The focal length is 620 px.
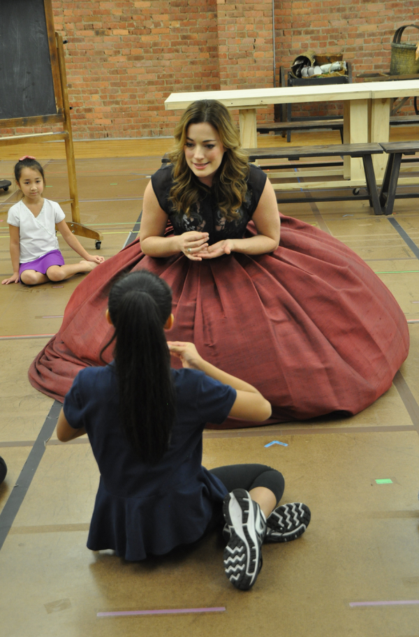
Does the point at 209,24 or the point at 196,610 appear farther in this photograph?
the point at 209,24

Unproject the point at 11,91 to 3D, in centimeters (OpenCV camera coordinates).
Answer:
(-134, -154, 420)

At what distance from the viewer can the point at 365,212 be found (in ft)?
16.8

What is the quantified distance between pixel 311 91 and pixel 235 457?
4.05 m

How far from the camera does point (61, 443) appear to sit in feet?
7.33

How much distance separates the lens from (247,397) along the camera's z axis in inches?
56.1

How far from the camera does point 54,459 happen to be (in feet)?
6.97

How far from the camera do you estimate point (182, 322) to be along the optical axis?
7.73 feet

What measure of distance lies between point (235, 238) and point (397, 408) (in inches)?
36.0

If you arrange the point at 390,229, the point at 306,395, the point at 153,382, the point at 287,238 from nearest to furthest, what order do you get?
the point at 153,382 < the point at 306,395 < the point at 287,238 < the point at 390,229

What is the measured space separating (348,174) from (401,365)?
3.55m

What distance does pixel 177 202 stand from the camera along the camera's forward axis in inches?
94.2

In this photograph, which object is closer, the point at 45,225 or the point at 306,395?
the point at 306,395

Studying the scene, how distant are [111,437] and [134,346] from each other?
0.27 metres

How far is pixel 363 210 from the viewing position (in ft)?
17.0

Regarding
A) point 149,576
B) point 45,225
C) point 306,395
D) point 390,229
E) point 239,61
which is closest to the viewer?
point 149,576

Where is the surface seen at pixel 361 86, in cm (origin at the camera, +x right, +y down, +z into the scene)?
(131, -200, 534)

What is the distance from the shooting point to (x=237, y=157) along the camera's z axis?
7.63ft

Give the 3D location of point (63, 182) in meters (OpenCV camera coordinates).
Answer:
(-1.59, -1.47, 6.75)

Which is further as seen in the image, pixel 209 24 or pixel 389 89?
pixel 209 24

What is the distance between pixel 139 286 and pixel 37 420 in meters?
1.27

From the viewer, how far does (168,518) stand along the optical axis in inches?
58.9

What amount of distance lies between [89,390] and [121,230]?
3.68 metres
